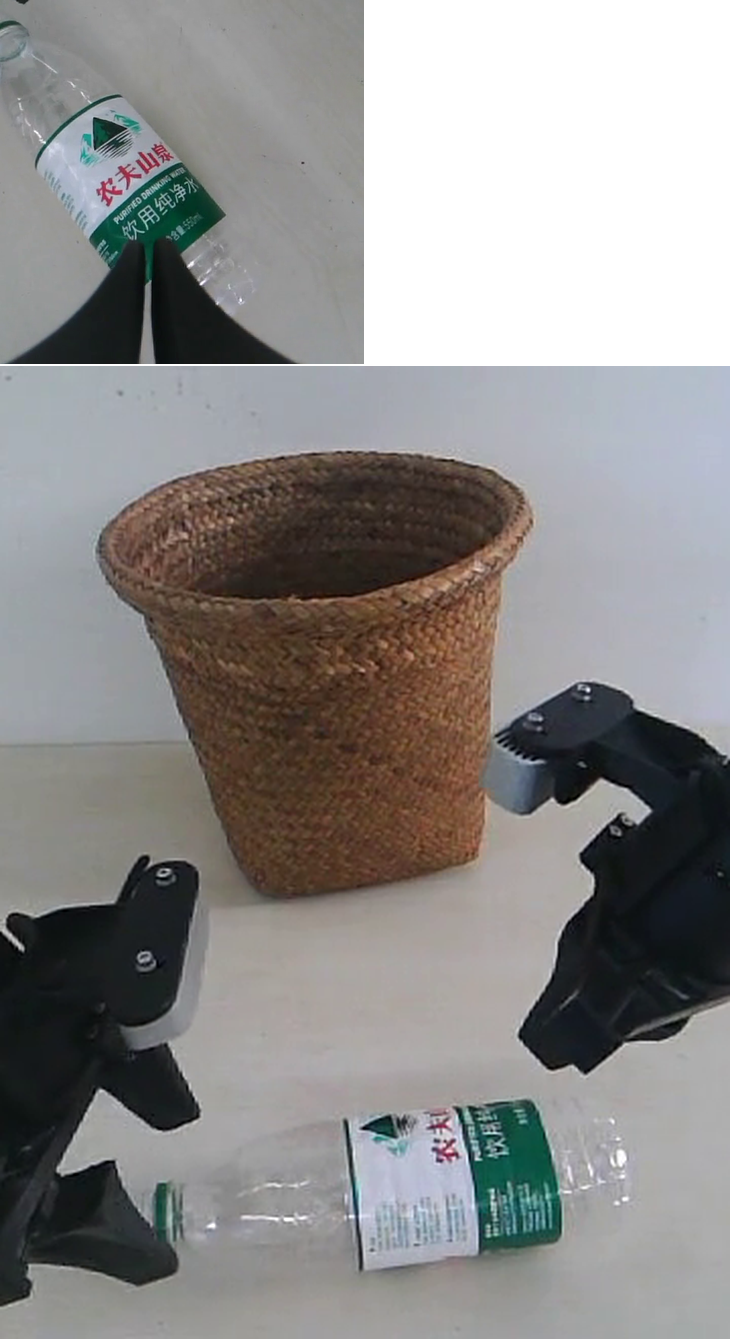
- Along the direction of approach, how far does the label @ column 137, row 197 lie ahead of the tips? Round it.
- roughly 7 centimeters
